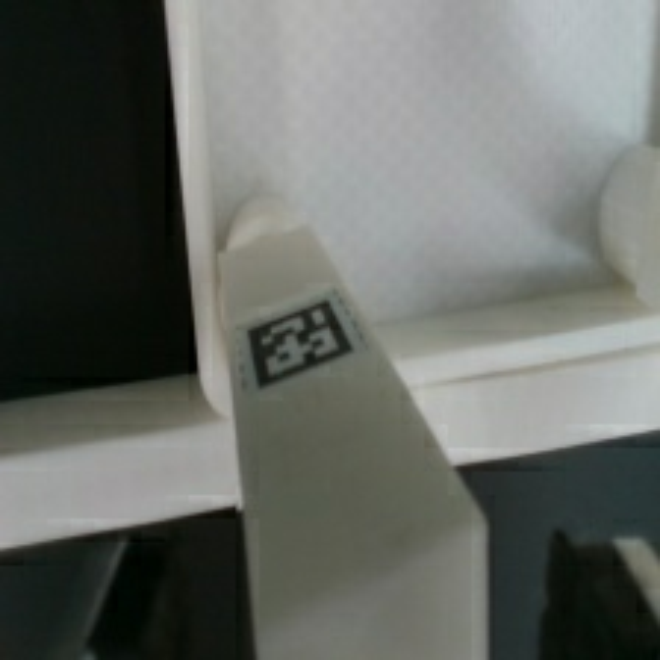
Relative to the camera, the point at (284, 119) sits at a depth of 17.9 cm.
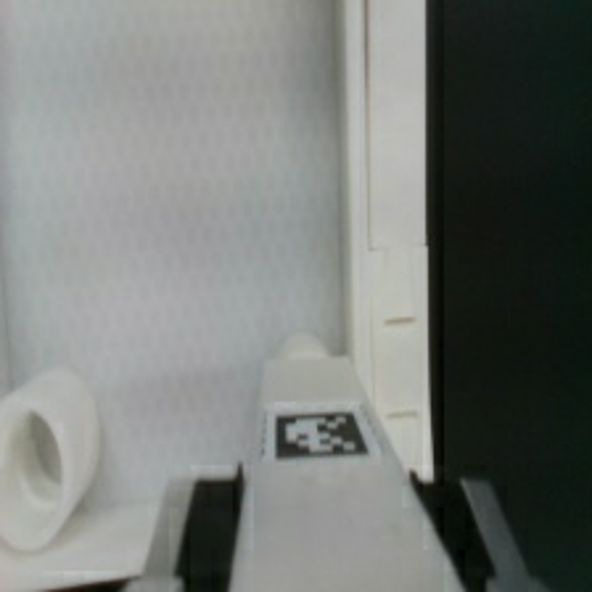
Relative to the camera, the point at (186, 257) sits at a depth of 17.6 cm.
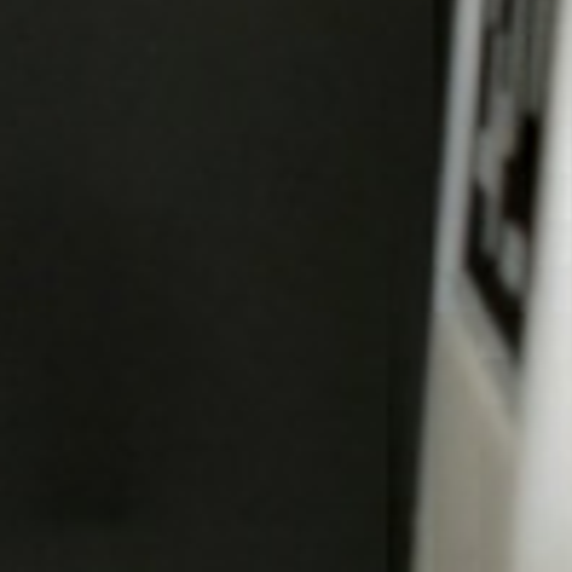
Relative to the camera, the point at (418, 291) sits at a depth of 9.3 cm.
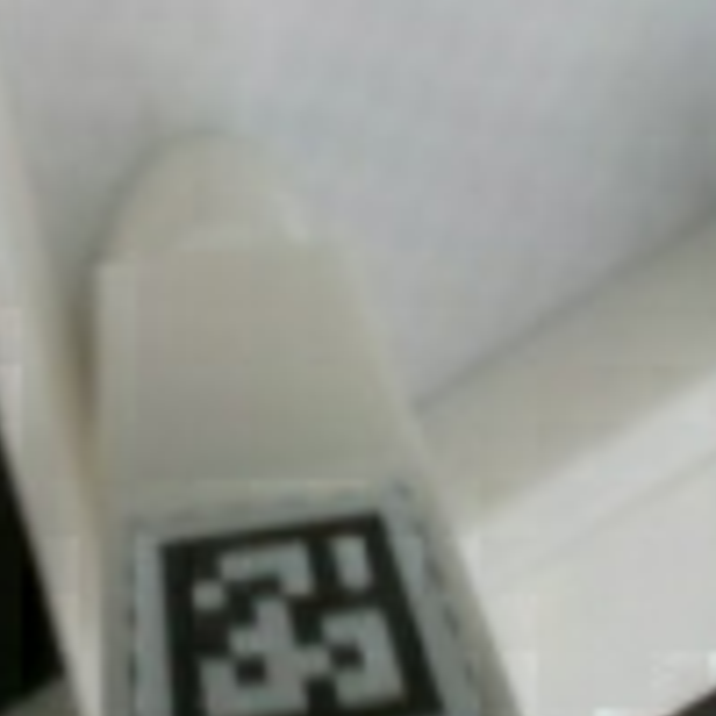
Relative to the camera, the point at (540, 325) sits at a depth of 17.6 cm.
